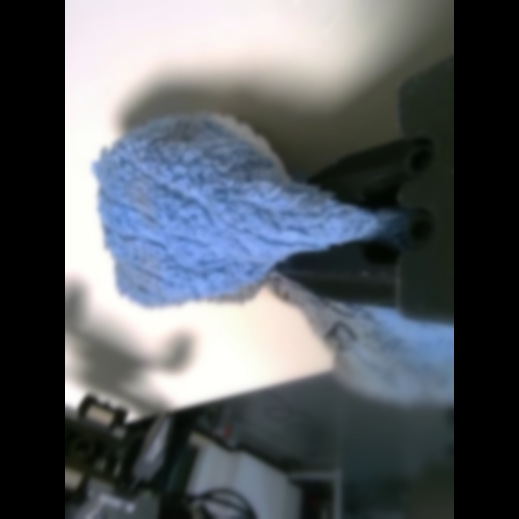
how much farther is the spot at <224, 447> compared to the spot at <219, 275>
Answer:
about 220.0cm
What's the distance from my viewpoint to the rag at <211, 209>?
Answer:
about 8.5cm
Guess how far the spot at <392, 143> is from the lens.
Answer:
about 7.0cm
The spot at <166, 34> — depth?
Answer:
about 10.2cm
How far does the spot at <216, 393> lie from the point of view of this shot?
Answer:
about 29.8cm
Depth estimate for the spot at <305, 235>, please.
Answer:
about 7.9cm
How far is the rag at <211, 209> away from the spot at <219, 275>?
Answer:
about 2.2cm
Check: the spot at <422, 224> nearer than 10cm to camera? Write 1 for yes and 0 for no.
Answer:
1
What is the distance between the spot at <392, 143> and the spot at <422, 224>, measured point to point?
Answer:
about 2.0cm
